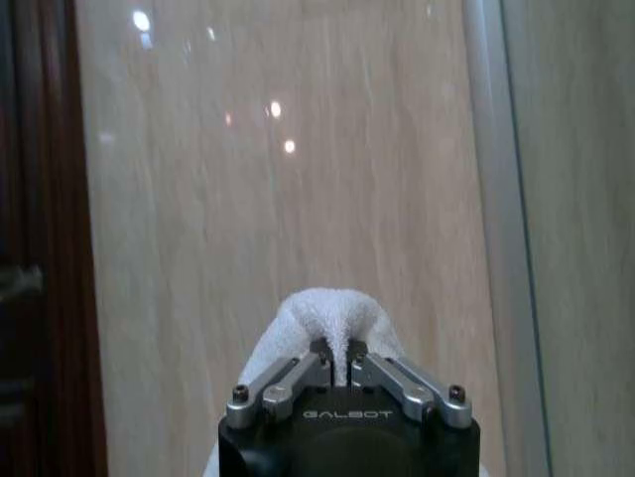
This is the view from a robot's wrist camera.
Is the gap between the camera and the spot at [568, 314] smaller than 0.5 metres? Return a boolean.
True
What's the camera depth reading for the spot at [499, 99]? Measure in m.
0.350
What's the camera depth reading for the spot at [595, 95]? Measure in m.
0.353
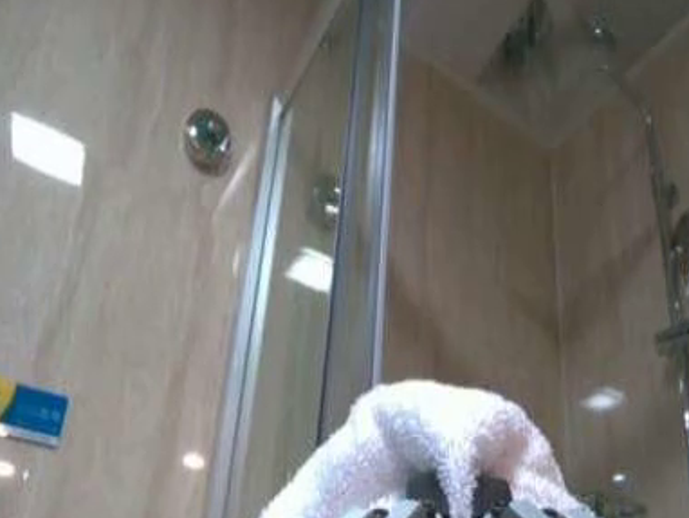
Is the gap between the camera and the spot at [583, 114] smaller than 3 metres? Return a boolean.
True
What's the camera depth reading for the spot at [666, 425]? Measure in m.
1.109
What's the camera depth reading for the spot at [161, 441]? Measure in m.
0.977
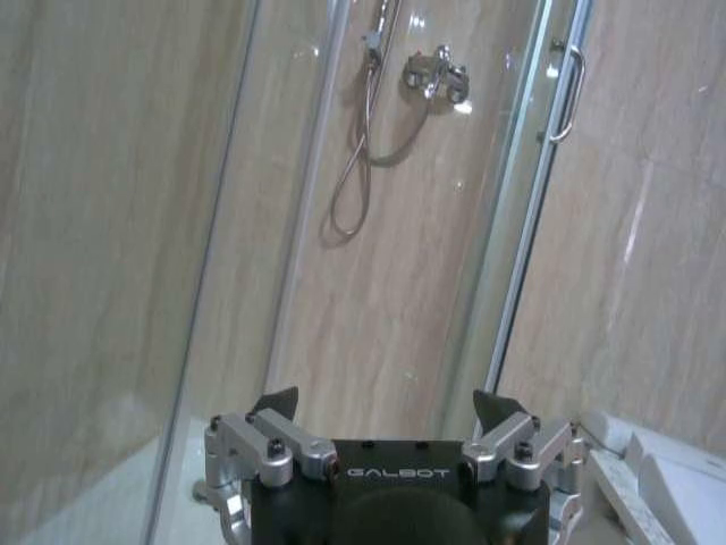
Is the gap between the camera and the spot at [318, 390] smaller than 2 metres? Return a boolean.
True
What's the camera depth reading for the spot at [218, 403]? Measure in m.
1.122
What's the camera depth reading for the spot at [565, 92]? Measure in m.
0.742
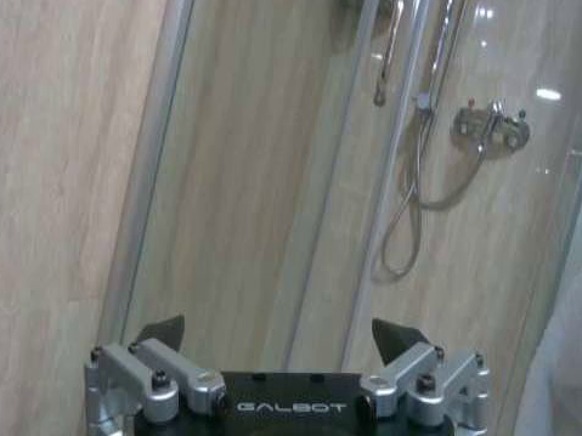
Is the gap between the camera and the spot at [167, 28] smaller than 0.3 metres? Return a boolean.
False
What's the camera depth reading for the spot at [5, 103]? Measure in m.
0.509
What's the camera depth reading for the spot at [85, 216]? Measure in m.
0.662
